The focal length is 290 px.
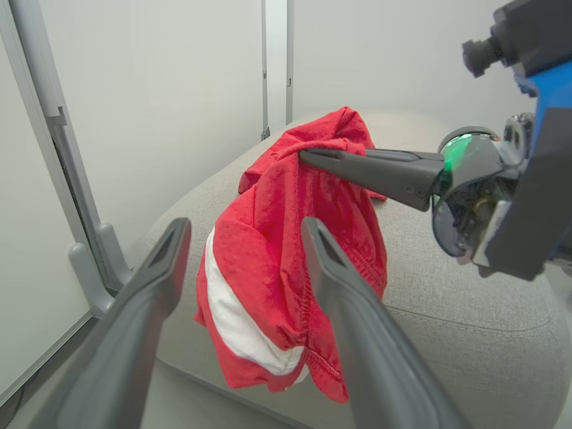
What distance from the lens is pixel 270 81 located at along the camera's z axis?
1436 millimetres

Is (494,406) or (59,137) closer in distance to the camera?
(494,406)

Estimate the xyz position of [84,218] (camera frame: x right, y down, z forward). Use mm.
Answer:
(-431, 10, 580)

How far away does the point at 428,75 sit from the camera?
1.181 meters

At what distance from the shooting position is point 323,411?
0.374 m

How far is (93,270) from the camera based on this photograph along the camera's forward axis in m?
0.600

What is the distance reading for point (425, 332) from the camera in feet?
0.984

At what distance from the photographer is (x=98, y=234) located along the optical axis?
613 millimetres

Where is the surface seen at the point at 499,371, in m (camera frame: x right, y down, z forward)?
(0.196, 0.145, 0.285)

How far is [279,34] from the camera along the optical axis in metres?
1.311

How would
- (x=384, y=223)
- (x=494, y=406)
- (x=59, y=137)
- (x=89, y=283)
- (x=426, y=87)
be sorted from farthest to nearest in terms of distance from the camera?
(x=426, y=87)
(x=89, y=283)
(x=59, y=137)
(x=384, y=223)
(x=494, y=406)

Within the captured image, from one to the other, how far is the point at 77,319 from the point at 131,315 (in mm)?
691

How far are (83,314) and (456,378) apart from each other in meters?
0.682

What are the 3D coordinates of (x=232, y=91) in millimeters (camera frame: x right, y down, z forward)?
(-209, -485, 1118)

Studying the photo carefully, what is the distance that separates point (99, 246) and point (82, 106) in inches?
12.07

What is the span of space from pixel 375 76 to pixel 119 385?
1409mm

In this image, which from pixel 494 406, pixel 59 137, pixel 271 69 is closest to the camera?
pixel 494 406

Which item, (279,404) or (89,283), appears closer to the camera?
(279,404)

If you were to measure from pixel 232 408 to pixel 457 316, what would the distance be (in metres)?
0.435

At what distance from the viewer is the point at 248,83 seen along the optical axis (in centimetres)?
124.6

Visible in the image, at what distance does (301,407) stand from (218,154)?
2.937ft

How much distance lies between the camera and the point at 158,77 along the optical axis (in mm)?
717

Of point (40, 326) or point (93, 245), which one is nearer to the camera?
point (40, 326)
